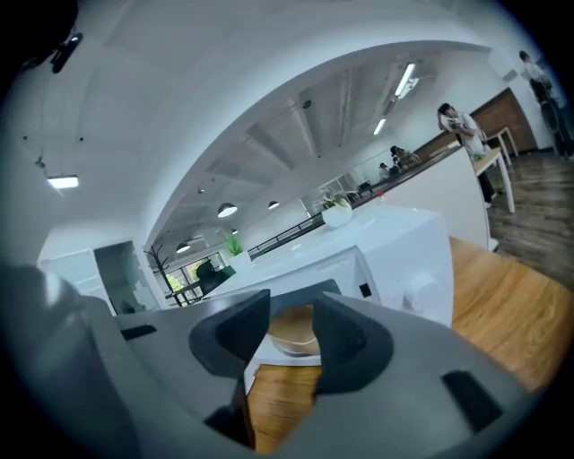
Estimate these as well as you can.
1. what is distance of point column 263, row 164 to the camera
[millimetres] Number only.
4541
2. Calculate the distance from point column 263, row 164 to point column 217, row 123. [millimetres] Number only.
3705
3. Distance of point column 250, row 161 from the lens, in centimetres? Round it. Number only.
401
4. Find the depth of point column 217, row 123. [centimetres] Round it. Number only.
105
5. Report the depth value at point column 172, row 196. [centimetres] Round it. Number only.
145
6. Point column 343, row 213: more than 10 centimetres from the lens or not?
yes
